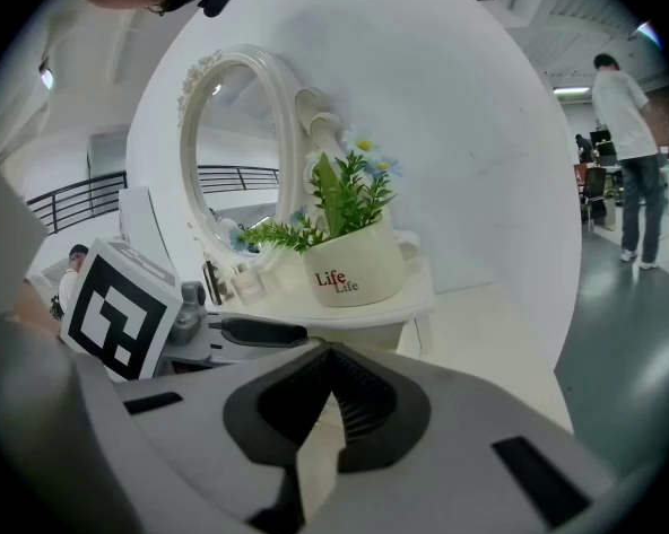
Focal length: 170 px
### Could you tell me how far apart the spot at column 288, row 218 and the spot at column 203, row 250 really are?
451 millimeters.

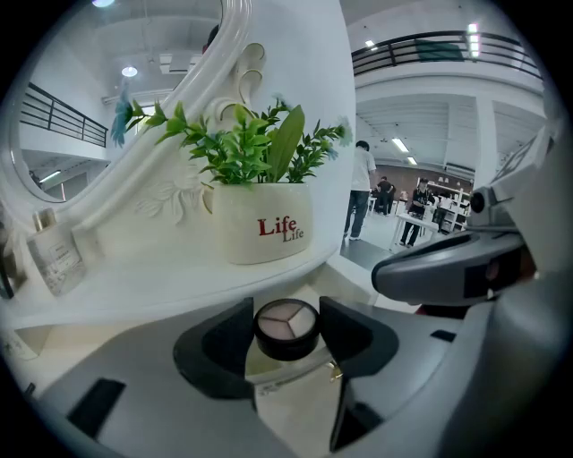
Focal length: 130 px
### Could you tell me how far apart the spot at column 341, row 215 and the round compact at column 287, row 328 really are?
446 millimeters.

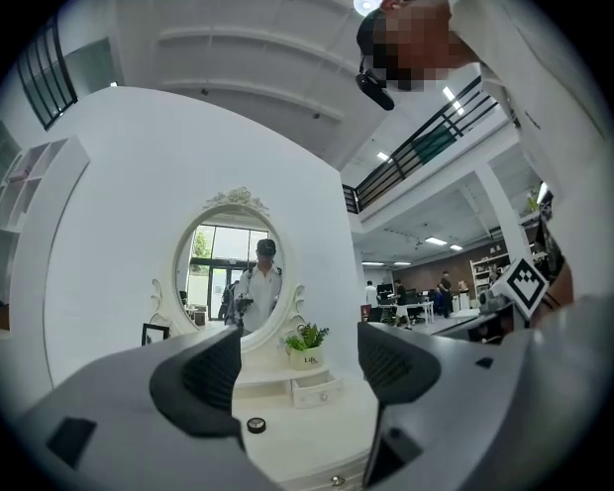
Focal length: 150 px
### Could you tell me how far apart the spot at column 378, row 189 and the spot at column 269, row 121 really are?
3779 millimeters.

